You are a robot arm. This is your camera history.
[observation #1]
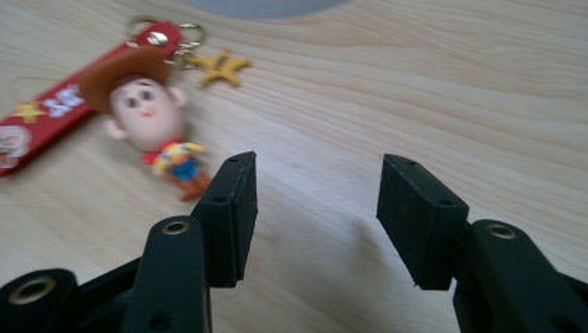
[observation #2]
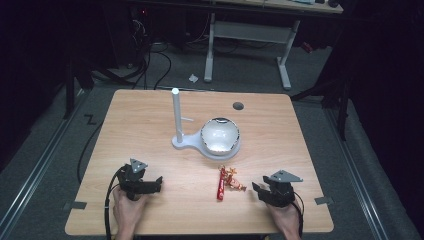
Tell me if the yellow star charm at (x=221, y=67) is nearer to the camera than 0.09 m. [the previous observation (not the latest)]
no

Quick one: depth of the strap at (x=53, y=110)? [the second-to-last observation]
I'd say 0.134 m.

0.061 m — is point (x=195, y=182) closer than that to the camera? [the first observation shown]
no

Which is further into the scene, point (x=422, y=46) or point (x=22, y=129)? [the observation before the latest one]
The more distant is point (x=422, y=46).

